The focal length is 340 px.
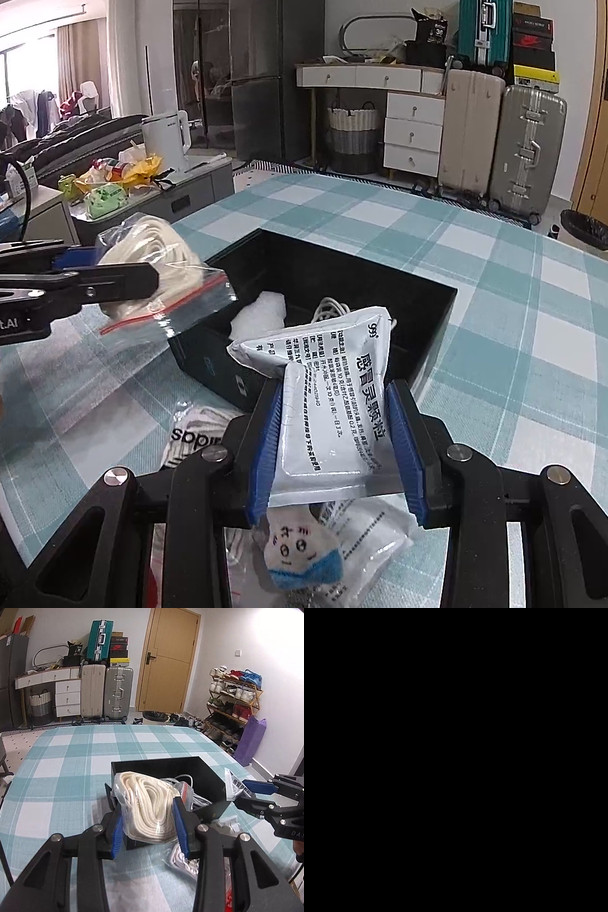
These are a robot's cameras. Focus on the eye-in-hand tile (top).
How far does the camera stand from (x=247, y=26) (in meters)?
1.757

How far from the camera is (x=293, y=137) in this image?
85.42 inches

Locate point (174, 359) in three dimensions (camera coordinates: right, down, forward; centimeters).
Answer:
(-11.2, 4.6, 27.3)

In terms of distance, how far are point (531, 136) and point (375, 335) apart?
5.775 ft

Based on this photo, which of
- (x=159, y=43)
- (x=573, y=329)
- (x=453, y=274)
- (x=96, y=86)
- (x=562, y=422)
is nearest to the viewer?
(x=562, y=422)

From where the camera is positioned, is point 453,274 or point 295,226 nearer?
point 453,274

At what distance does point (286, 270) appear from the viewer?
294mm

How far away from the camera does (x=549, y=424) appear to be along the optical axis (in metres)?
0.195

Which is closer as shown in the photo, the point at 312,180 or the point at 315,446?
the point at 315,446

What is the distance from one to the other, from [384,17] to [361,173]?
44.75 inches

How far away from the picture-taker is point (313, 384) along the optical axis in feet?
0.396

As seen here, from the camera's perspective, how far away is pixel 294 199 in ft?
1.780

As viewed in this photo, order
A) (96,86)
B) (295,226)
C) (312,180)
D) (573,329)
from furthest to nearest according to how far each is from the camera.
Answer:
(96,86)
(312,180)
(295,226)
(573,329)

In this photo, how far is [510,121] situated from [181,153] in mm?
1524

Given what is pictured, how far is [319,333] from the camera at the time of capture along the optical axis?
13.2cm

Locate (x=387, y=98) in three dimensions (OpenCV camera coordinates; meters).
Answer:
(0.492, -1.299, 1.809)

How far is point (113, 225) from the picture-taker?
83.3 centimetres

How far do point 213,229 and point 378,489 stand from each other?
1.425 feet

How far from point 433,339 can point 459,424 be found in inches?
3.22

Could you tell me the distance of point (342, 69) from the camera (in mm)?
1649

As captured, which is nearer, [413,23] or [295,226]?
[295,226]

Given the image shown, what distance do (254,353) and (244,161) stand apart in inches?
101.61

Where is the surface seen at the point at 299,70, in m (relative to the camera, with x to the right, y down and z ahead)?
(-0.062, -1.498, 1.807)
